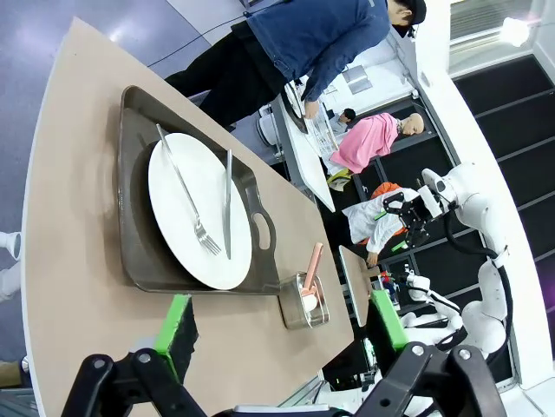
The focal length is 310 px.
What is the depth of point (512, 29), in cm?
281.5
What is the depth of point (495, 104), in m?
3.56
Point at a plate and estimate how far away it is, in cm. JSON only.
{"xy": [203, 171], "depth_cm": 51.5}
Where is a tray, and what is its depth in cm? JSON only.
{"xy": [151, 265], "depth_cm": 35.0}
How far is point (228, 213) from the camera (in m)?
0.54
